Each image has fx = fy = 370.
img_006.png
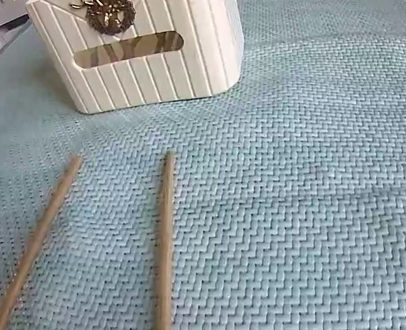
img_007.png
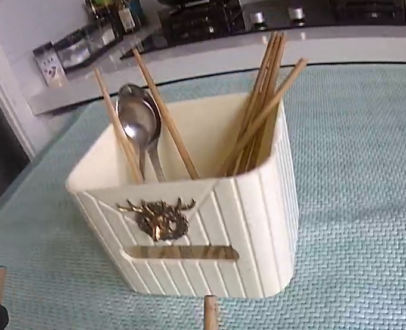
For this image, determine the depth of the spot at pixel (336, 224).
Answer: Along the camera's viewing axis, the spot at pixel (336, 224) is 33.2 centimetres out.
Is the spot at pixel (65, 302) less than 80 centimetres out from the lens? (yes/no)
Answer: Yes
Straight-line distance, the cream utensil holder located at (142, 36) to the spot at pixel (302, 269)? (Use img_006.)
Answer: In the real scene, the cream utensil holder located at (142, 36) and the spot at pixel (302, 269) are separated by 21.2 centimetres, point to point.
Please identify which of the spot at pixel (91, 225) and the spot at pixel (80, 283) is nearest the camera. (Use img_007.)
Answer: Of the spot at pixel (91, 225) and the spot at pixel (80, 283), nearest the camera position is the spot at pixel (91, 225).
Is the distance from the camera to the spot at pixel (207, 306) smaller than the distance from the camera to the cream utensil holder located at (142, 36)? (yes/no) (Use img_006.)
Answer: Yes
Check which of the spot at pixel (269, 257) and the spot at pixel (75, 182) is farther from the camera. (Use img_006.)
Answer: Of the spot at pixel (269, 257) and the spot at pixel (75, 182), the one with the larger depth is the spot at pixel (75, 182).
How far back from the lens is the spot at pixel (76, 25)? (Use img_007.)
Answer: The picture puts the spot at pixel (76, 25) at a depth of 110.6 centimetres.
